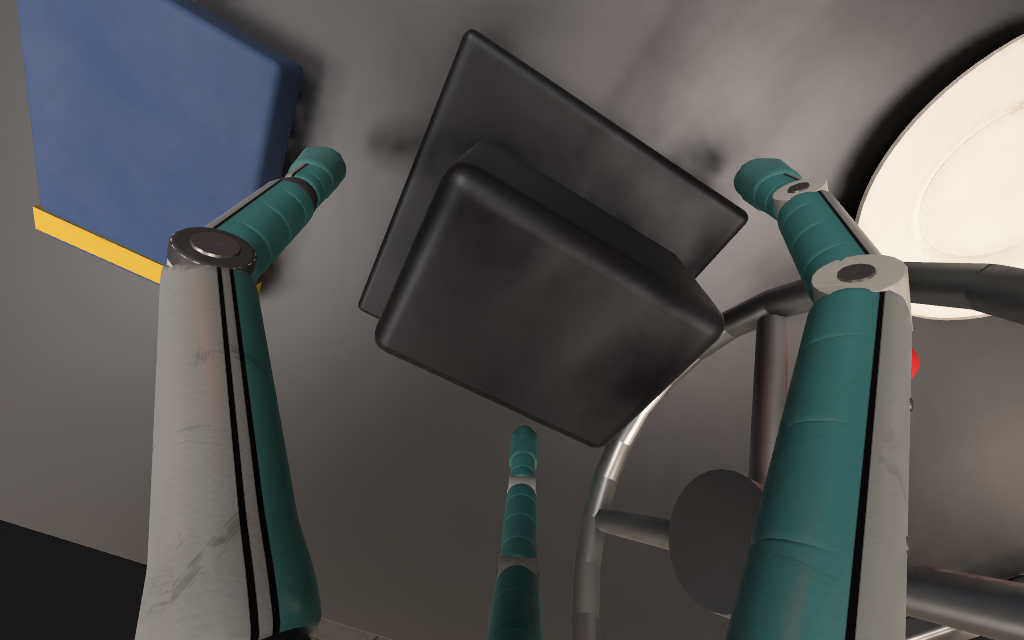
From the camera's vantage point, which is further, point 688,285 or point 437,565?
point 437,565

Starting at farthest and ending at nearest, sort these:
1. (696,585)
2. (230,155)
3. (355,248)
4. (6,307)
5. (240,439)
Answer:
(6,307)
(355,248)
(230,155)
(696,585)
(240,439)

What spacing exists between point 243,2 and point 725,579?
0.253 m

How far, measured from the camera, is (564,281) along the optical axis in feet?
0.409

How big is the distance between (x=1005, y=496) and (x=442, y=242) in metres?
0.406

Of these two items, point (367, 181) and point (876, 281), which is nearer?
point (876, 281)

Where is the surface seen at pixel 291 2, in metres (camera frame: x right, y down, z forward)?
(-0.085, -0.123, 0.149)

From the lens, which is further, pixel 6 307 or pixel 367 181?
pixel 6 307

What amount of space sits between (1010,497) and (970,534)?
0.044m

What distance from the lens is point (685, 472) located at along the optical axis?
270 mm

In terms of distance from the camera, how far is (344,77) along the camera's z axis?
0.527 ft

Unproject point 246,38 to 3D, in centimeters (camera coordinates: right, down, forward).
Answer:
(-10.1, -10.7, 14.7)

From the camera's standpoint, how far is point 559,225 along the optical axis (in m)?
0.118

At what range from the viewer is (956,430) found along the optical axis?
233 millimetres

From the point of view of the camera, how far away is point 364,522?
33.3 centimetres

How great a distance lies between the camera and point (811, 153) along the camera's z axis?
0.162 m

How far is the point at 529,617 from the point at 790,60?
0.695 ft

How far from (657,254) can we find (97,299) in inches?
12.40

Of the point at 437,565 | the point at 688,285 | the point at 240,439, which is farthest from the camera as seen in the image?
the point at 437,565

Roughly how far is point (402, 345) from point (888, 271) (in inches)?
5.23

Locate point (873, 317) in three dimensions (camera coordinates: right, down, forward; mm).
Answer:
(61, 0, 65)

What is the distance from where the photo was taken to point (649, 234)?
0.173 metres

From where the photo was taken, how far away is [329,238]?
0.198 metres
